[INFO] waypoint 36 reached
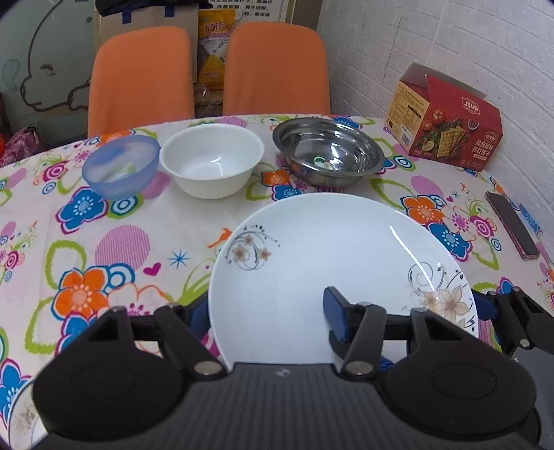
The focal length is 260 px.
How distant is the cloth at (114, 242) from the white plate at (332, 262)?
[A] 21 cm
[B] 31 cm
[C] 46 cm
[A] 21 cm
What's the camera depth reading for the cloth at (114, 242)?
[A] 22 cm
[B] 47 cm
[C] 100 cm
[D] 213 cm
[A] 22 cm
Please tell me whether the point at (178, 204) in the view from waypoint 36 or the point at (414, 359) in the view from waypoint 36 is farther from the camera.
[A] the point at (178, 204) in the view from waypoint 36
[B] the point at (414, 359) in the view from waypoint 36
[A] the point at (178, 204) in the view from waypoint 36
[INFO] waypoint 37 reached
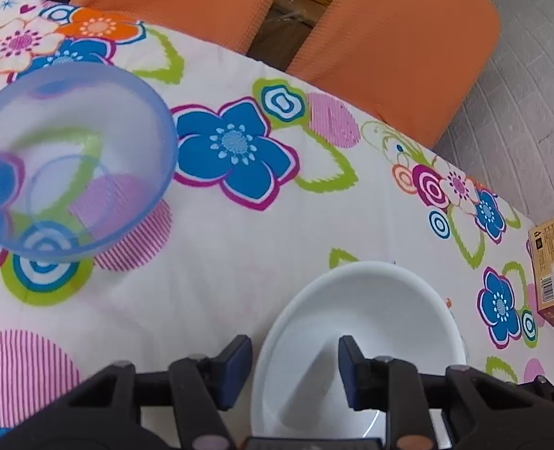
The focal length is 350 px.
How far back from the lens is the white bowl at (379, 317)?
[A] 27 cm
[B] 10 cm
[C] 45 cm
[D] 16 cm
[D] 16 cm
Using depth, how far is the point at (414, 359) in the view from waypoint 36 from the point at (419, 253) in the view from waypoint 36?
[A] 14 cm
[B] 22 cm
[A] 14 cm
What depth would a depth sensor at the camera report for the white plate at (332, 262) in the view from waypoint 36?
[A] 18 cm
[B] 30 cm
[A] 18 cm
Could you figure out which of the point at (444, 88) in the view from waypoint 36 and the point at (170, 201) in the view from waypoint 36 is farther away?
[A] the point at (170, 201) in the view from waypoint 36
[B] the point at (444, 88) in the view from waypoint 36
[B] the point at (444, 88) in the view from waypoint 36
